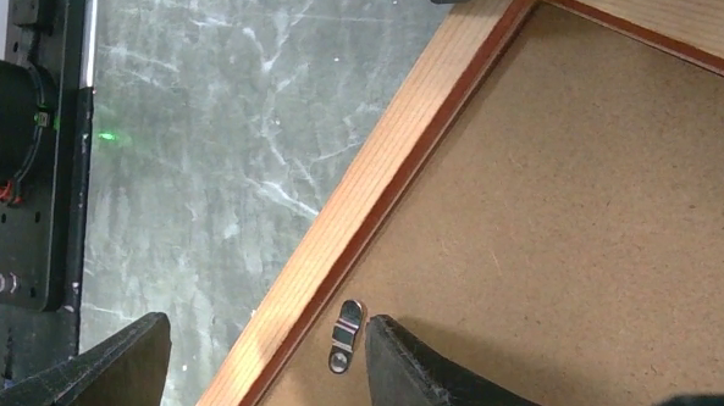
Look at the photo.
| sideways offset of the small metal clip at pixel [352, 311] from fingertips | Right 25 millimeters. |
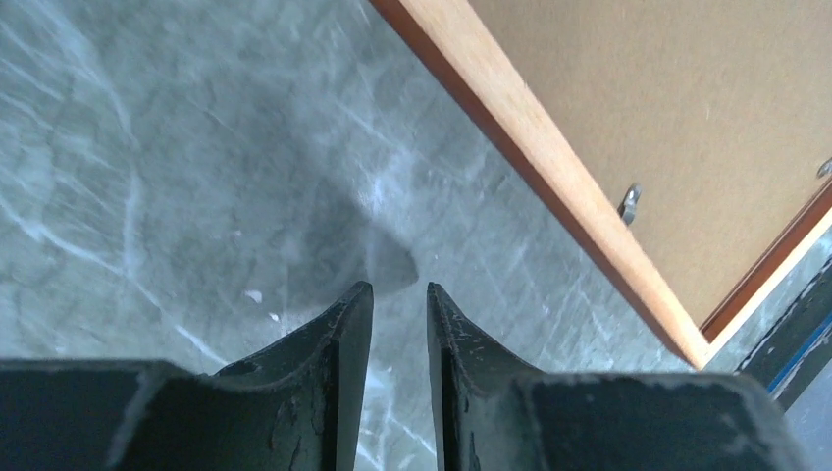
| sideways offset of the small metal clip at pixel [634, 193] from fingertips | Right 97 millimeters. |
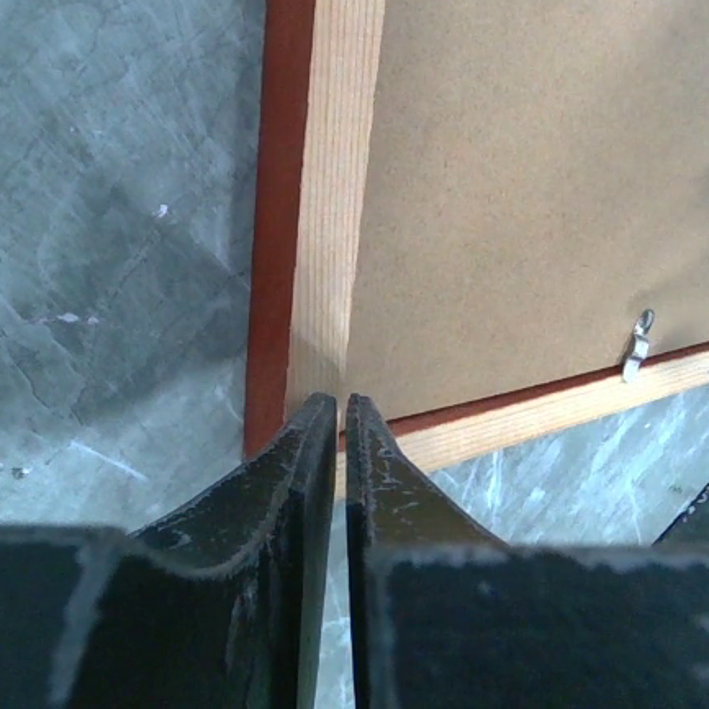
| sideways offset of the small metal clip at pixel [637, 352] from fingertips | Right 90 millimeters. |
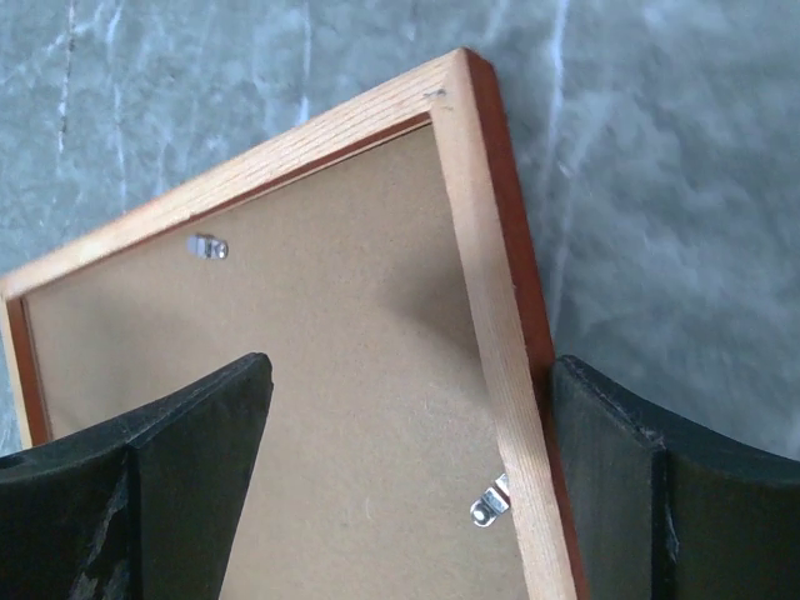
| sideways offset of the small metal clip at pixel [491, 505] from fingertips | Right 25 millimeters. |
